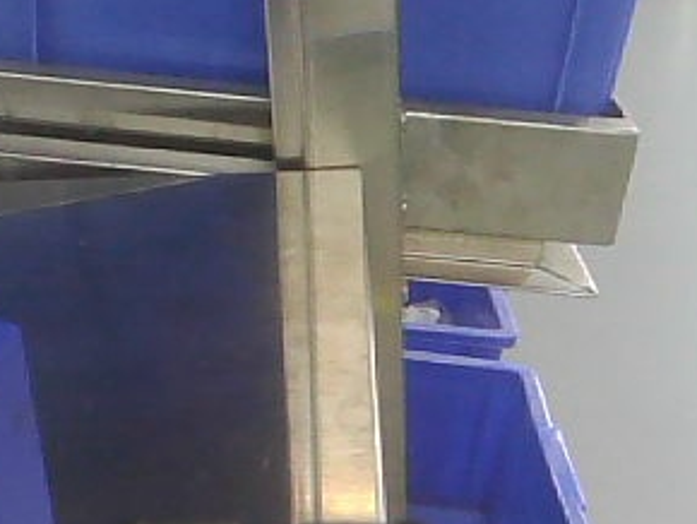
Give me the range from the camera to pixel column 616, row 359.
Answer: About 171 centimeters.
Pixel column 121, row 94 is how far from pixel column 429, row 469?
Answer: About 79 centimeters.
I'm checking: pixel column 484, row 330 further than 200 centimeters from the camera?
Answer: No.
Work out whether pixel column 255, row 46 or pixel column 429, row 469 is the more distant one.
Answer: Pixel column 429, row 469.
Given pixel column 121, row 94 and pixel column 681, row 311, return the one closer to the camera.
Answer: Pixel column 121, row 94.
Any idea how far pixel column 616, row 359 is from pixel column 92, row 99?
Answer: About 122 centimeters.
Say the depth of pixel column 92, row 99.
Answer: About 63 centimeters.
